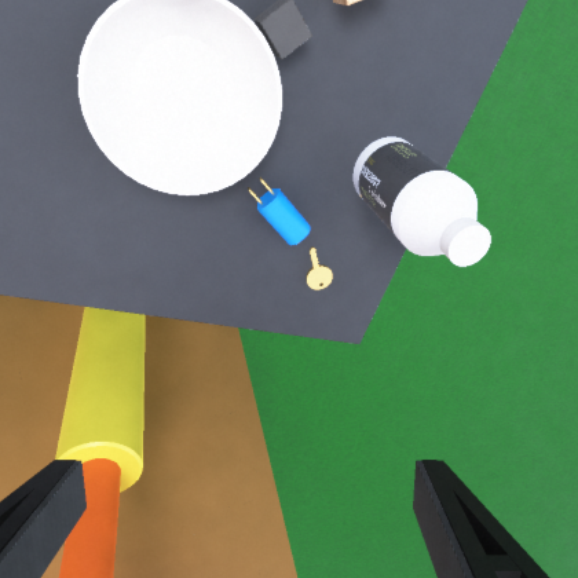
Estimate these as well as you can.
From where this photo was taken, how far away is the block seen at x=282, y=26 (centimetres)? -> 34.0 centimeters
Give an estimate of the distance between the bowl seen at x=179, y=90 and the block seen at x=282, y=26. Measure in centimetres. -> 8.7 centimeters
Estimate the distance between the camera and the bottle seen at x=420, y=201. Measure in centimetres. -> 34.1 centimeters
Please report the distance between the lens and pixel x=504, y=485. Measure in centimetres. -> 203.6 centimeters
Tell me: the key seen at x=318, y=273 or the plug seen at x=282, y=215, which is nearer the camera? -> the plug
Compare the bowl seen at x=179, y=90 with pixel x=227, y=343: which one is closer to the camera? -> the bowl seen at x=179, y=90
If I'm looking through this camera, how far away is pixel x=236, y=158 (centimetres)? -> 38.1 centimeters
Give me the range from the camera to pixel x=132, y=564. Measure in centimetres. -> 56.8 centimeters
